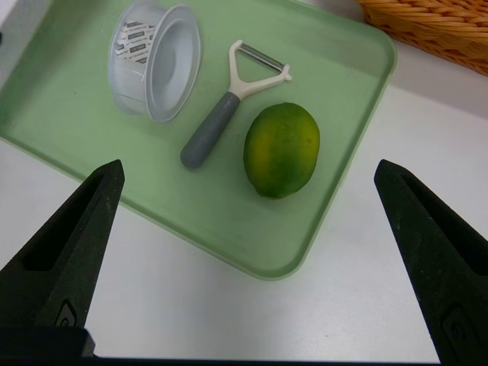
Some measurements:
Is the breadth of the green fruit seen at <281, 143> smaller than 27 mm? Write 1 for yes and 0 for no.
0
